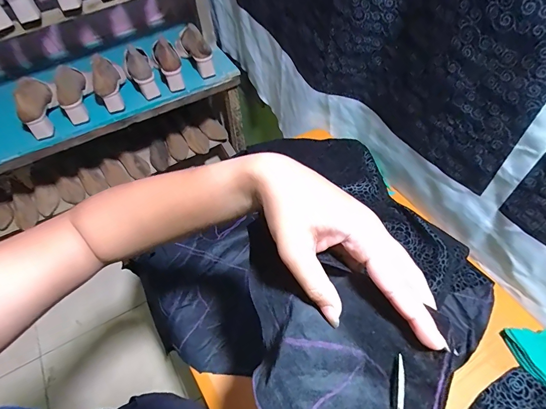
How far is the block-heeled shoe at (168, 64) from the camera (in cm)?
111.4
